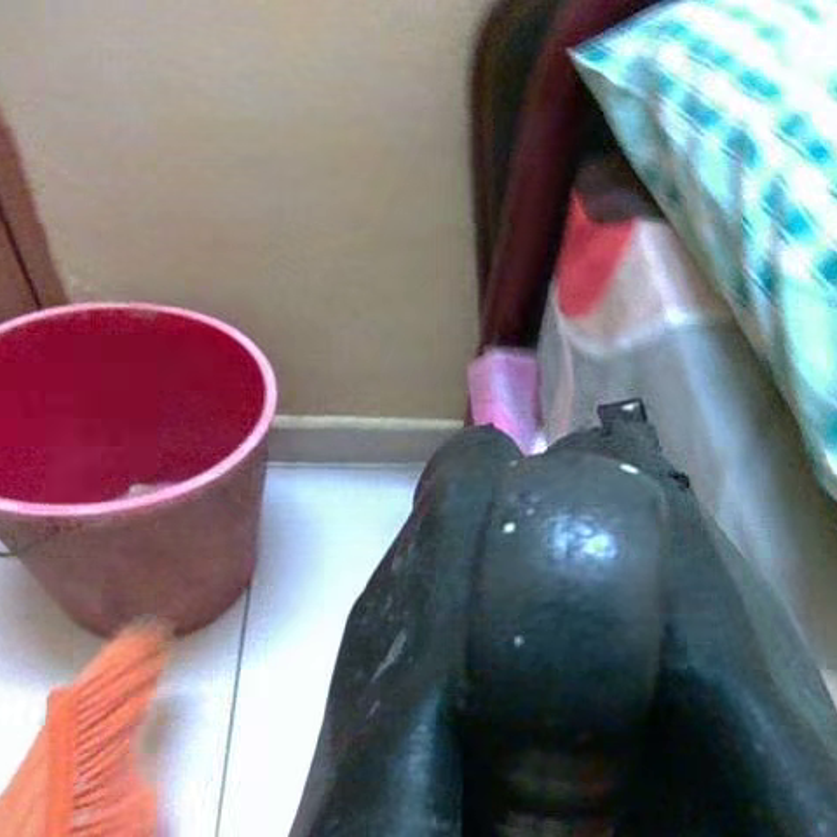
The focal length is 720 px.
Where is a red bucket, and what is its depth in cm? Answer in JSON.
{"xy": [164, 457], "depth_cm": 83.7}
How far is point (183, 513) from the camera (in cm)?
63.7
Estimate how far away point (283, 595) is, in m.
0.826
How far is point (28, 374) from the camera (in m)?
0.717
